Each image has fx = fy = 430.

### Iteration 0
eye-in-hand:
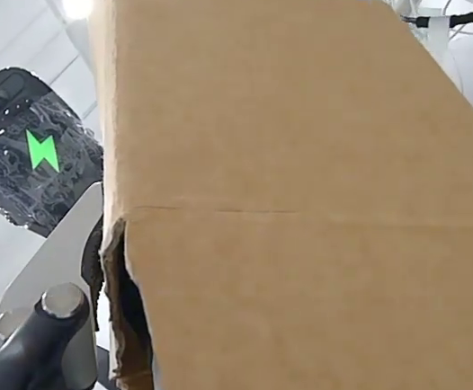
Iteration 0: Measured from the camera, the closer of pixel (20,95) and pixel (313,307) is pixel (313,307).
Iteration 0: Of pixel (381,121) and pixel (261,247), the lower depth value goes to pixel (261,247).

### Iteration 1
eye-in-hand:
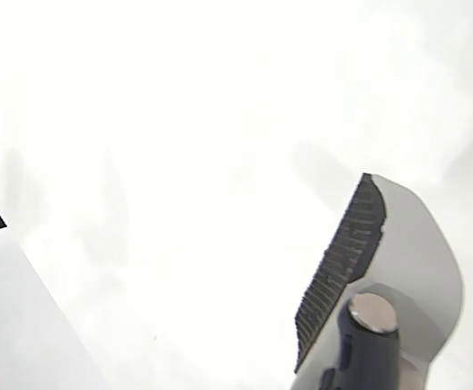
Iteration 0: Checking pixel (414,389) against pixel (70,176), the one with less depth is pixel (414,389).

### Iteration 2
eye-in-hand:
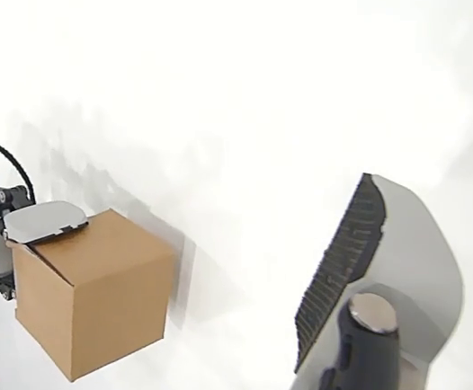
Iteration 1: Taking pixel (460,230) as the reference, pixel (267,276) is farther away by 0.079m.
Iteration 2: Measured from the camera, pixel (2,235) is 0.323m away.
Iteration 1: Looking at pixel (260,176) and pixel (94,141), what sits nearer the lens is pixel (260,176).
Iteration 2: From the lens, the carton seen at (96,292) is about 0.259m away.
